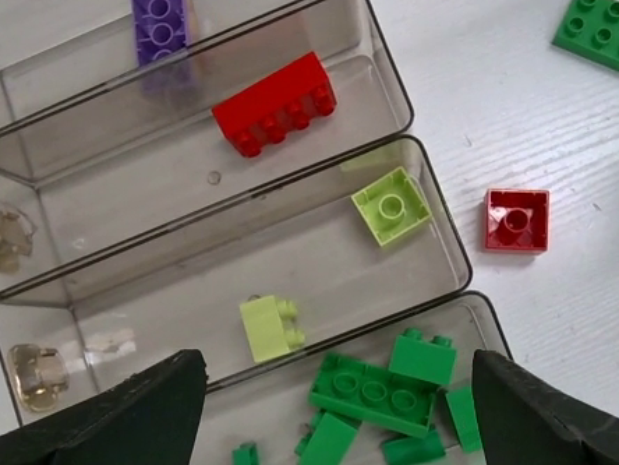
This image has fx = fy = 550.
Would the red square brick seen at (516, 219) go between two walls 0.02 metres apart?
No.
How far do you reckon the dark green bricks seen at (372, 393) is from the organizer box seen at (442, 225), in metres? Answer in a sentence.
In the real scene, the dark green bricks seen at (372, 393) and the organizer box seen at (442, 225) are separated by 0.100 metres, point to point.
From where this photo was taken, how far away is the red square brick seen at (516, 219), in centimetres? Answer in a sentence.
The distance between the lens and the red square brick seen at (516, 219) is 29.0 centimetres.
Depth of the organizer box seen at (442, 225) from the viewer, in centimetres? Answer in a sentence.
In camera coordinates, the organizer box seen at (442, 225) has a depth of 30.6 centimetres.
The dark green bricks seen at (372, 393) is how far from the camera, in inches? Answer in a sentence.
The dark green bricks seen at (372, 393) has a depth from the camera of 11.5 inches.
